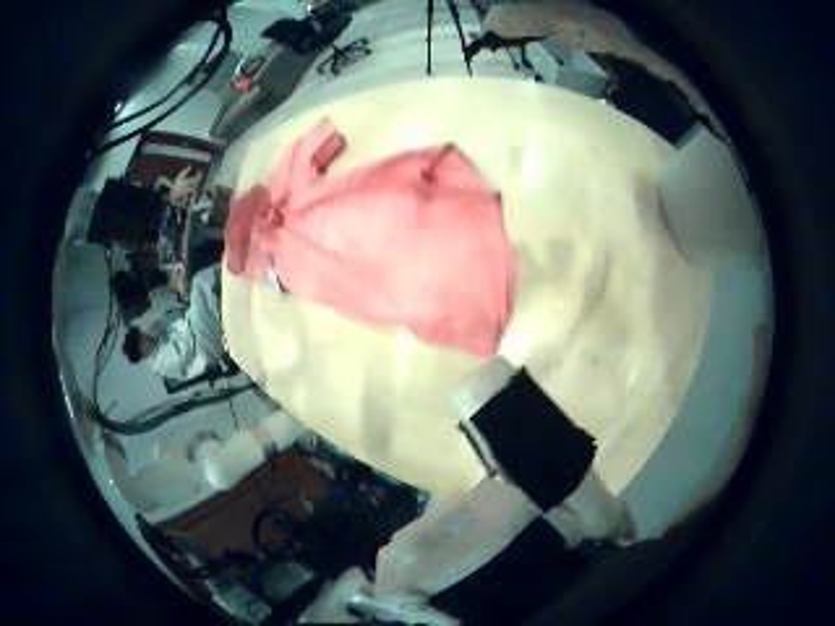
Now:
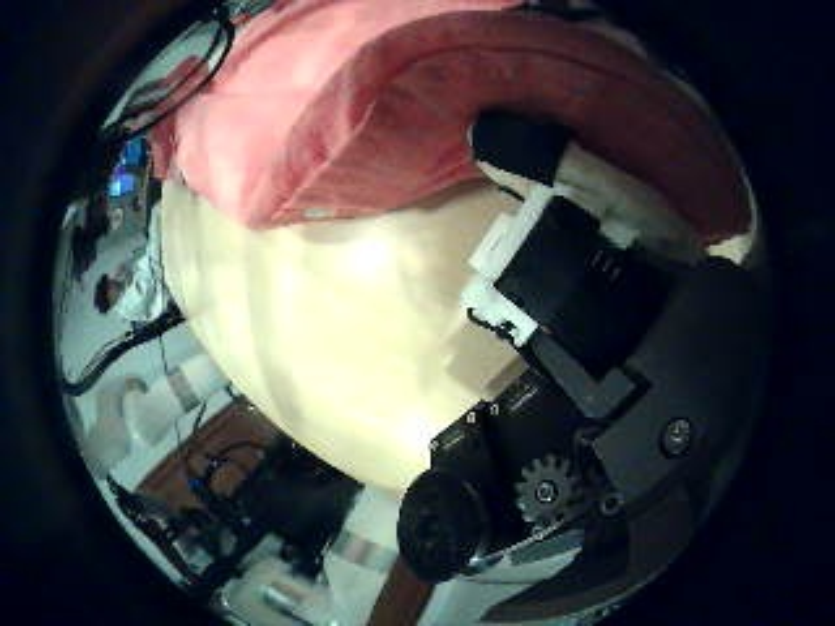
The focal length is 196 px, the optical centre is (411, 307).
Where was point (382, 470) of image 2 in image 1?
[450, 471]
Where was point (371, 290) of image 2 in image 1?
[450, 362]
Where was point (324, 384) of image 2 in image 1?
[420, 412]
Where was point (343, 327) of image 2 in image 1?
[436, 379]
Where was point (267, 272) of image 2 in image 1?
[389, 357]
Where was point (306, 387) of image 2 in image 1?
[405, 418]
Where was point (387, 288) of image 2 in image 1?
[457, 360]
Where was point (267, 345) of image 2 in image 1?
[378, 397]
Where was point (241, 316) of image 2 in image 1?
[355, 382]
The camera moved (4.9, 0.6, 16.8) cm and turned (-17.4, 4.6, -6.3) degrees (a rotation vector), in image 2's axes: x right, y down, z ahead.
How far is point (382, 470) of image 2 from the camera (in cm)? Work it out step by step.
Same point in image 1: (450, 471)
Lens distortion: too large to triangulate
Depth by eye ≈ 18.2 cm
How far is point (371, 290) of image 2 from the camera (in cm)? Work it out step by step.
Same point in image 1: (450, 362)
Lens distortion: small
Corrected for the turn = (450, 362) rotated by (17.4, -4.6, 6.3) degrees = (430, 304)
Parallax in x = 430 - 371 = 59 px
Pixels from centre = 430 - 411 = 19 px
Depth = (focal length * move right - pixels from centre * move ahead) / parallax = (196 * 4.9 - 19 * 16.8) / 59 = (960.4 - 319.2) / 59 = 641.2 / 59 = 10.9 cm
